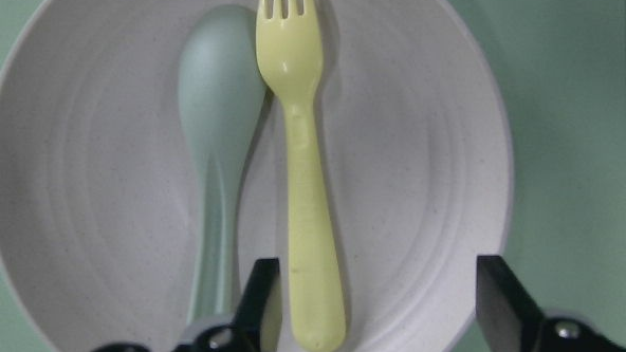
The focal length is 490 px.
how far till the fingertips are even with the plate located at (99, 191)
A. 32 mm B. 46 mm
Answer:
B. 46 mm
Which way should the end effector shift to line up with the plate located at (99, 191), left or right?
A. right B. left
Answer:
B. left
